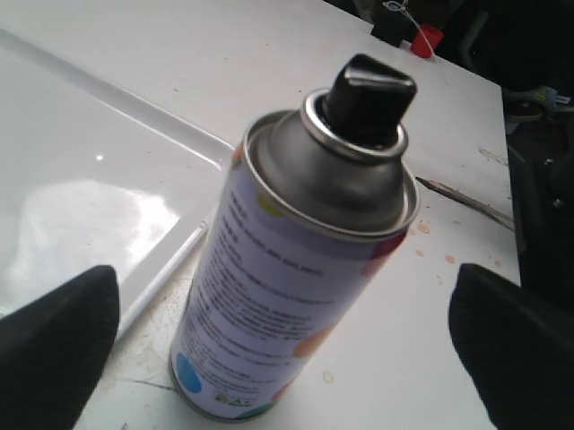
1. How far does pixel column 30, row 130 sit from the can near column 296, row 279?
228 mm
2. How far does pixel column 404, row 259 sit from pixel column 404, row 356?
75 mm
3. How far does pixel column 88, row 35 sit from pixel column 423, row 30?
434 mm
4. How far does pixel column 113, row 308 sit from pixel column 367, row 361?
175 mm
5. Tell me how far into the scene the can near column 296, row 279 sits, measured from the camera.
125 mm
